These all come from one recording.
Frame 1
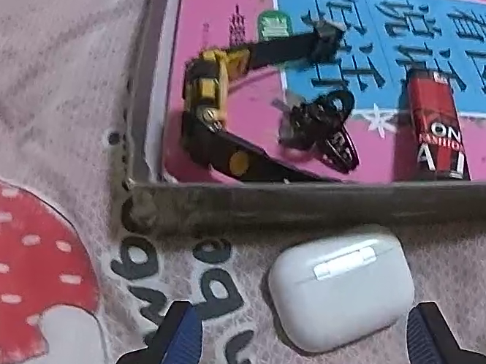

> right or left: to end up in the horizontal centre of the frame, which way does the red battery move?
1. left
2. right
1. left
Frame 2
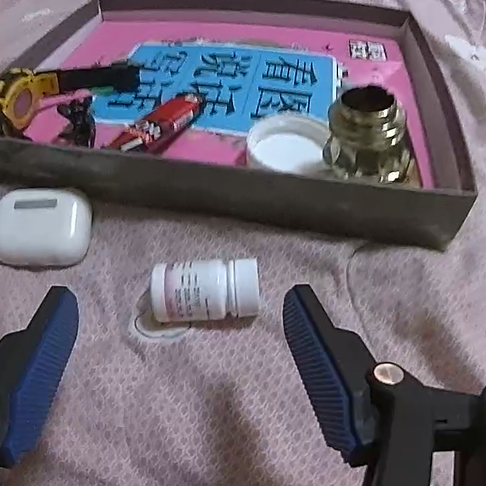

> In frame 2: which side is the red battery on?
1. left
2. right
1. left
